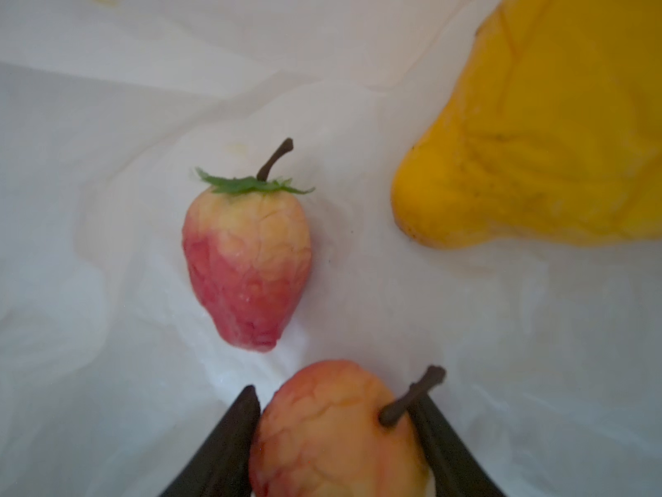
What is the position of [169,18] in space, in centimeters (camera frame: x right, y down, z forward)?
(-12.4, -16.5, 21.1)

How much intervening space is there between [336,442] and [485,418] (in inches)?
2.49

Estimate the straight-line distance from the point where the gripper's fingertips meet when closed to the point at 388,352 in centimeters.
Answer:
3.3

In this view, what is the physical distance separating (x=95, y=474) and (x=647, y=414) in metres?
0.28

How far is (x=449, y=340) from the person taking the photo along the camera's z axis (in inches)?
4.22

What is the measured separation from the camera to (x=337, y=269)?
0.426ft

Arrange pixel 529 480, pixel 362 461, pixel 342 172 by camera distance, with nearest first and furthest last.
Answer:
pixel 362 461 → pixel 529 480 → pixel 342 172

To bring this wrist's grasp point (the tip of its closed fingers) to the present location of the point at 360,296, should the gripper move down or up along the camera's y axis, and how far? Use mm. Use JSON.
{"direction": "up", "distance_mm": 28}

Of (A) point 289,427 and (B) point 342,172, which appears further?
(B) point 342,172

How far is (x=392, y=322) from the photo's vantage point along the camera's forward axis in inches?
4.60

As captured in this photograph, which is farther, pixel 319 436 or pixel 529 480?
pixel 529 480

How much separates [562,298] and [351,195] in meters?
0.09

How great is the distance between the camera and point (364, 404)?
76mm

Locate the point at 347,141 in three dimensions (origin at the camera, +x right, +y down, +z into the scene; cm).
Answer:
(0.8, -4.9, 13.5)

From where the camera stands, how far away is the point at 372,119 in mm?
130

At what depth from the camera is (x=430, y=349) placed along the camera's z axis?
110 millimetres

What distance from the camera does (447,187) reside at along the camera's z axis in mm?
79

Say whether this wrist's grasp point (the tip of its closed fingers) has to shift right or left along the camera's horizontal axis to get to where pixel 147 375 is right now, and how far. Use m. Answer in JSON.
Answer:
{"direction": "left", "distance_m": 0.112}

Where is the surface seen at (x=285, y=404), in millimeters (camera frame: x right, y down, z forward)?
(-12, 40, 77)

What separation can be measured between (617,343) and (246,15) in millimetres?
238

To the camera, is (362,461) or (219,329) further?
(219,329)

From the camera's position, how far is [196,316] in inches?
6.41

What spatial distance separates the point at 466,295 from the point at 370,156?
0.228ft

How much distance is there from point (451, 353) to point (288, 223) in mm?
77

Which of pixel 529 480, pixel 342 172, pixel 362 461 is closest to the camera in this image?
pixel 362 461

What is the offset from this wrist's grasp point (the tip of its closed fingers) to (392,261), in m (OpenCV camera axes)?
(0.027, -0.043, 0.024)

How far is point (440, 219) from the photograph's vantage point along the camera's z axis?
0.09 meters
